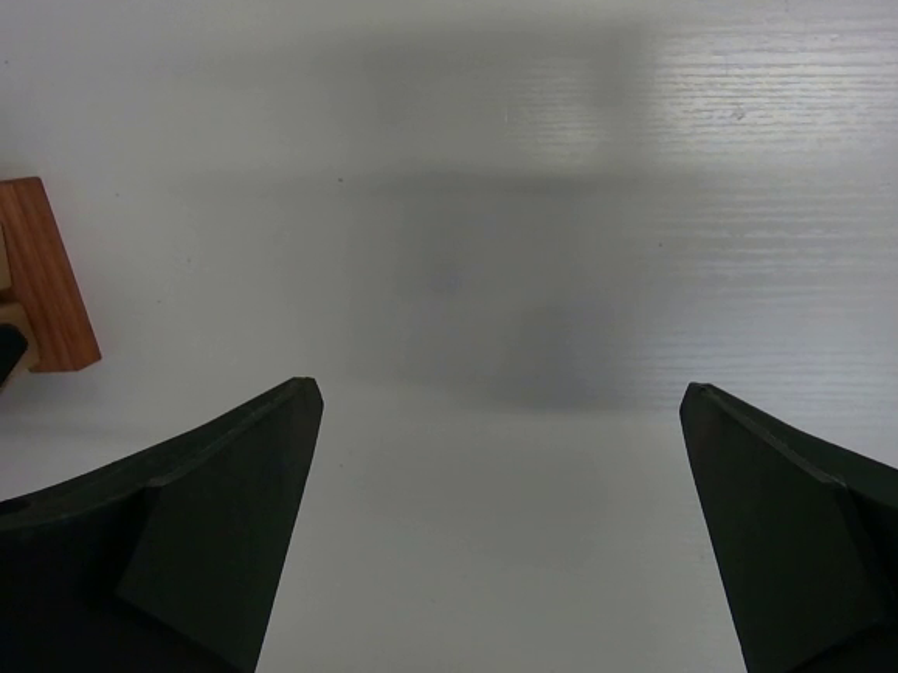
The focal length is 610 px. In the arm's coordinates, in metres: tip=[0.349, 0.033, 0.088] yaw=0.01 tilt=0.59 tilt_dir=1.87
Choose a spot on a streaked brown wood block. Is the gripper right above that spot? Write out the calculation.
Streaked brown wood block: pixel (42, 281)
Going straight down, the gripper lands at: (546, 290)
Error right in the picture: about -0.226 m
Error up in the picture: about -0.002 m
Picture right, in the arm's axes = (cos(yaw), sin(yaw)) = (cos(0.01), sin(0.01)) = (1.000, 0.010)
Picture up, in the arm's axes = (-sin(yaw), cos(yaw)) = (-0.010, 1.000)
Move = error right * picture right + error up * picture up = -0.226 * (1.000, 0.010) + (-0.002) * (-0.010, 1.000) = (-0.226, -0.004) m
Target = tip + move = (0.349, 0.033) + (-0.226, -0.004) = (0.123, 0.029) m
Distance to move = sqrt((-0.226)^2 + (-0.004)^2) = 0.226 m
Lined up (within 0.02 m)? 0.226 >= 0.02, so no
